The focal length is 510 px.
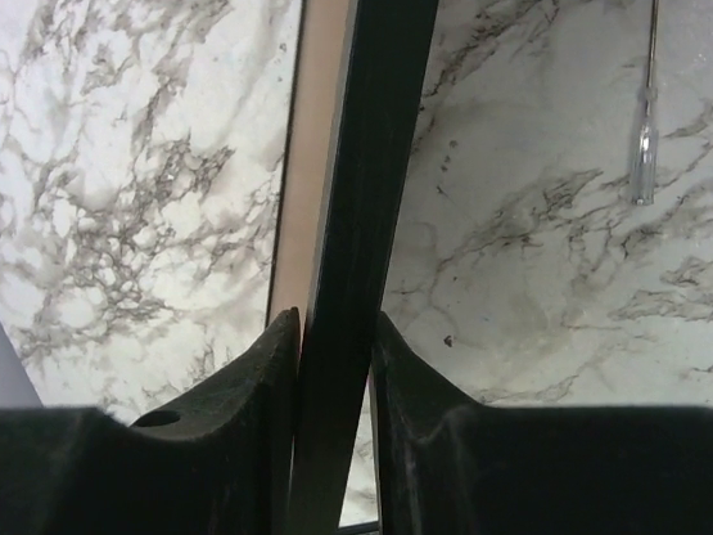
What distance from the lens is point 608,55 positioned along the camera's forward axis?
1.005 feet

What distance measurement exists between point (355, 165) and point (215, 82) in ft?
1.289

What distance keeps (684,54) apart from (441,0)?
157 mm

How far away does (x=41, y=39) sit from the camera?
1.810 feet

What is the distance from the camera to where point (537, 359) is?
377 mm

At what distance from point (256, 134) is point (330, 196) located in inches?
14.09

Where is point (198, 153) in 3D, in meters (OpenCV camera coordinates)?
(-0.153, -0.110, 0.485)

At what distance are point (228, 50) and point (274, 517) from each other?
16.75 inches

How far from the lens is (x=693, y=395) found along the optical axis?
0.333 m

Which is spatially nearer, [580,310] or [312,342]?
[312,342]

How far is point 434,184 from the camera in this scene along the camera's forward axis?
0.380 m

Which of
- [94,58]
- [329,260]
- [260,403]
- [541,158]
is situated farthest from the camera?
[94,58]

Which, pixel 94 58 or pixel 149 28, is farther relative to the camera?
pixel 94 58

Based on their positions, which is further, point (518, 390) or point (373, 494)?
point (373, 494)

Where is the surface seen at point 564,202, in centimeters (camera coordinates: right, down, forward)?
(14.2, -4.4, 34.0)

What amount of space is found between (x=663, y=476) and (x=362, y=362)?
0.101 meters

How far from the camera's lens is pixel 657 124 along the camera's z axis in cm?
30.4

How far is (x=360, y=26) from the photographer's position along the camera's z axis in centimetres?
10.1

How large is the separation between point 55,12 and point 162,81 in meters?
0.171

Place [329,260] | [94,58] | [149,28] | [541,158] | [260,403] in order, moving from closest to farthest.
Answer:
[260,403] → [329,260] → [541,158] → [149,28] → [94,58]

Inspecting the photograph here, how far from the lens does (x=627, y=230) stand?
0.326 m

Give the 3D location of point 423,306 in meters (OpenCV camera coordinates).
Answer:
(0.054, 0.032, 0.412)

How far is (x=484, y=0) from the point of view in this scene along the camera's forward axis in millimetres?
331
